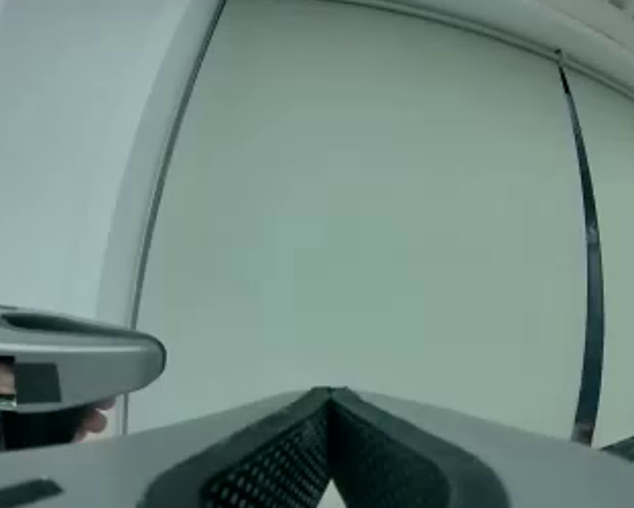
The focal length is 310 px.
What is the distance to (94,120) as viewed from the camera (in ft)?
2.761

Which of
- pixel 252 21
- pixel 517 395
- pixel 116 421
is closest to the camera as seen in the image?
pixel 116 421

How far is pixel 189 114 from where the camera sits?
40.73 inches

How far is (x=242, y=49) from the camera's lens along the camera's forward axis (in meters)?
1.100

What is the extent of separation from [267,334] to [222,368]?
0.179 metres

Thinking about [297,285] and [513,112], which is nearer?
[297,285]

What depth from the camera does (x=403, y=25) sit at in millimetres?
1193

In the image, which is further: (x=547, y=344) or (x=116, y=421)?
(x=547, y=344)

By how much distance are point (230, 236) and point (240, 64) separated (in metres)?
0.709

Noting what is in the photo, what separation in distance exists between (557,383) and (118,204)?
1725 millimetres

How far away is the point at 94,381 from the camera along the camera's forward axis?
0.125 m

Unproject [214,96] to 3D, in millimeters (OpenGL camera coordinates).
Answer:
(-393, 592, -1053)

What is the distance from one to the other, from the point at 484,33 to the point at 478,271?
1228 millimetres

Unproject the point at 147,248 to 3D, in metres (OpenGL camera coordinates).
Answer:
(-0.560, 0.014, -0.946)

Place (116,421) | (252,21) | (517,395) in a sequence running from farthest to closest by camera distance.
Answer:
(252,21), (517,395), (116,421)

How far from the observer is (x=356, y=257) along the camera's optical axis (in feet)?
3.307

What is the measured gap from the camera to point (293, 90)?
108.3 centimetres

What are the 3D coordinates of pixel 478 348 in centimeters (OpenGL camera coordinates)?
(58.5, -35.0, -101.3)

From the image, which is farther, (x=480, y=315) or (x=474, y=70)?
(x=474, y=70)

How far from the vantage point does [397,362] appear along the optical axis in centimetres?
97.4

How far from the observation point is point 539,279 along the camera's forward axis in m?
1.078

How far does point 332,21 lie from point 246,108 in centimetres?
60.7

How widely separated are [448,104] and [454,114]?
52 mm
